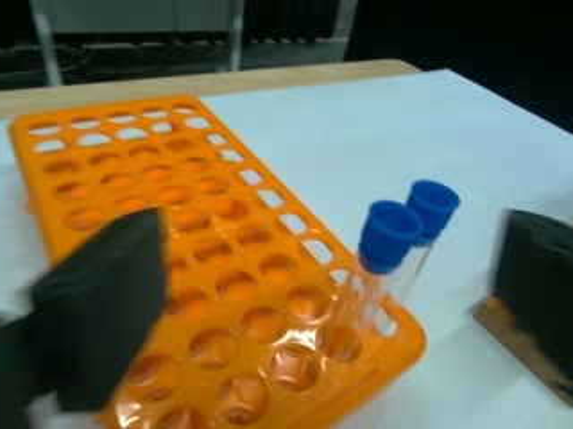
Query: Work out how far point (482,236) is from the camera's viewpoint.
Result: 30.4 cm.
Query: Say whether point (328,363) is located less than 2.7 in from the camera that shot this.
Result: No.
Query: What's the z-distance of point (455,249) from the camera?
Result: 28.6 cm.
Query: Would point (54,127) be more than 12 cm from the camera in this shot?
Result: Yes.
